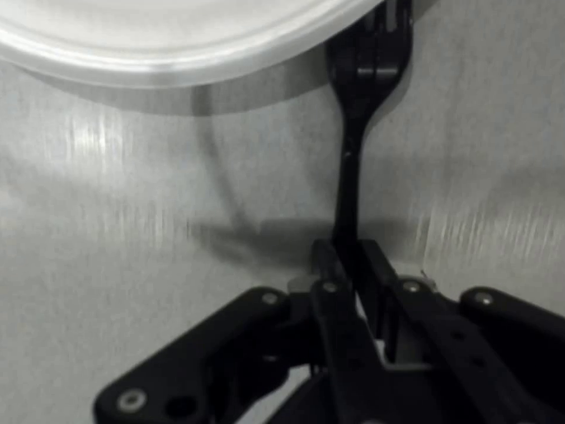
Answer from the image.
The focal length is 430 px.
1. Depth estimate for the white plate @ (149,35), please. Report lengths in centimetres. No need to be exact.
Depth: 13 cm.
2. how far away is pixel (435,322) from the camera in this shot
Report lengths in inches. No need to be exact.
4 in, roughly.
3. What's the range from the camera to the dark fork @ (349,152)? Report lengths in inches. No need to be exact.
The dark fork @ (349,152) sits about 6 in away.
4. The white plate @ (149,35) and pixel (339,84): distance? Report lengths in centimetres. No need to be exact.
About 6 cm apart.
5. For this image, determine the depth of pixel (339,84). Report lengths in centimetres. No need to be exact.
Approximately 15 cm.
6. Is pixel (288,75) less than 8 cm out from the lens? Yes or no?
no
